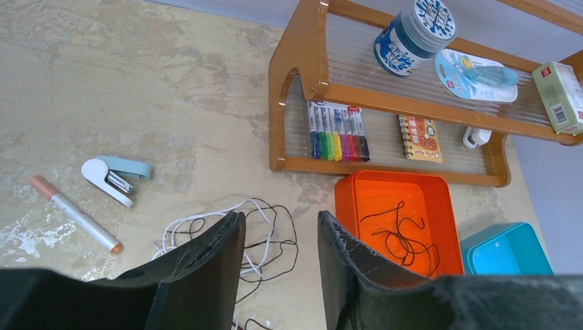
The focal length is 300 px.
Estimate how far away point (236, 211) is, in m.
0.406
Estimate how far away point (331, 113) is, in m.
0.472
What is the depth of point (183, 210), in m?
0.380
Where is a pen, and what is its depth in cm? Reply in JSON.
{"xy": [49, 192], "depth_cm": 32.5}
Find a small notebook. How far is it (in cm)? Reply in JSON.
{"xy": [418, 127], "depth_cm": 54.1}
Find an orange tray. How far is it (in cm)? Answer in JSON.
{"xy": [377, 194], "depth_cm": 49.8}
